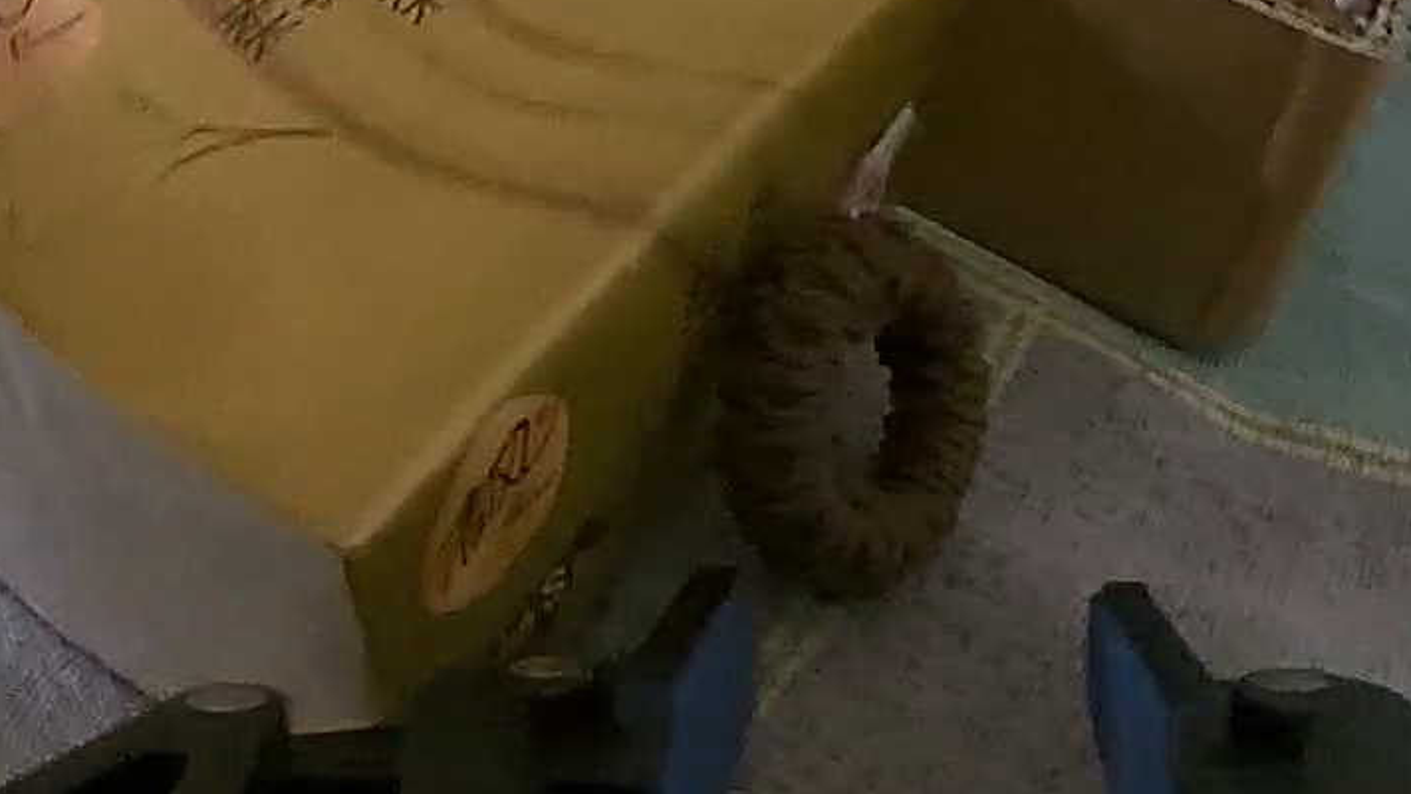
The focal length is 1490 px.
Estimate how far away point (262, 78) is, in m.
0.146
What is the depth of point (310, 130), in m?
0.142
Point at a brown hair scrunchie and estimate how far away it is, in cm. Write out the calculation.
Position in the image: (848, 290)
Endpoints: (799, 584), (903, 232)
Apparent size = sqrt((903 - 799)^2 + (584 - 232)^2) = 367 px
Actual size: about 4.6 cm
Distance from the camera = focal length * actual size / apparent size = 1490 * 4.6 / 367 = 18.7 cm
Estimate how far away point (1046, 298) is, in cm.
23.4
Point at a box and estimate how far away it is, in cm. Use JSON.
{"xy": [274, 263], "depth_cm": 12.9}
